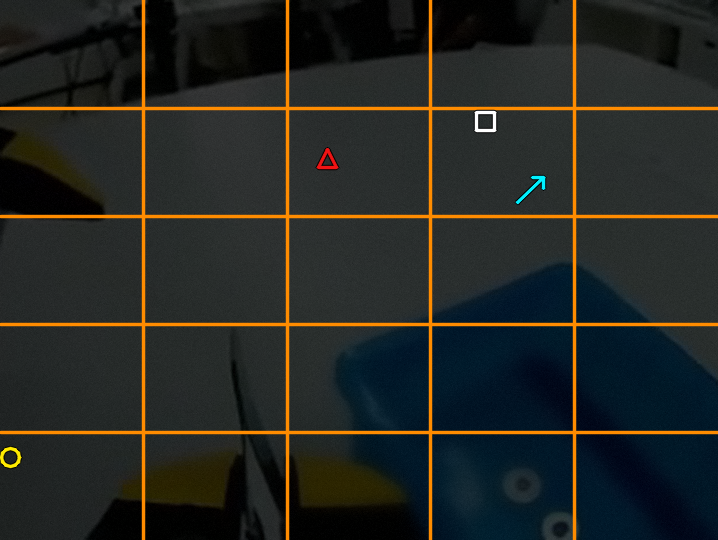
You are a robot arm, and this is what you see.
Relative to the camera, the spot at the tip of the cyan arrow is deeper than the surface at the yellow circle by 23.2 centimeters.
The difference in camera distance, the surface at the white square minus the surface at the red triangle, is 8.2 centimeters.
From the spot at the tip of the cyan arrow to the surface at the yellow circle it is 42.4 centimeters.
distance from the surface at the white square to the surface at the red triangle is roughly 19.7 centimeters
